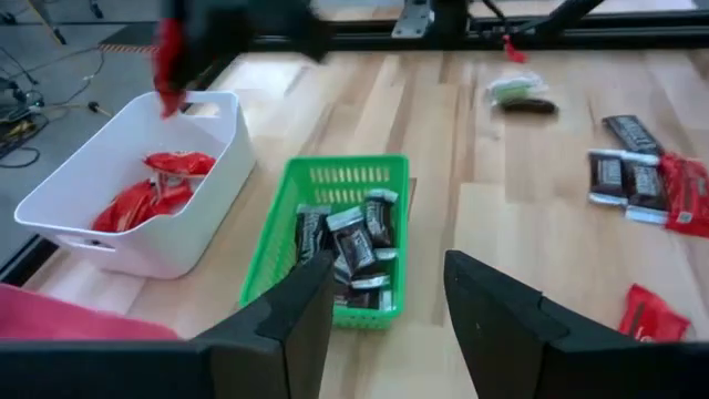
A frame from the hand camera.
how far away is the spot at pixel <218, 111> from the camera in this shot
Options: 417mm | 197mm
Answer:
417mm
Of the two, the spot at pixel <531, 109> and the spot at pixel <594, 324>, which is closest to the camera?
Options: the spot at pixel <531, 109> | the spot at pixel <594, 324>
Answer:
the spot at pixel <594, 324>
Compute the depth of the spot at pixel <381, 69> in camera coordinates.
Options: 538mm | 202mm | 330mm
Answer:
538mm
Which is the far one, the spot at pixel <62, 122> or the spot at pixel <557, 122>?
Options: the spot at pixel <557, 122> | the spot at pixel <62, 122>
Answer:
the spot at pixel <62, 122>
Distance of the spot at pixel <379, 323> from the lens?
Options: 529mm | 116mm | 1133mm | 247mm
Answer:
247mm
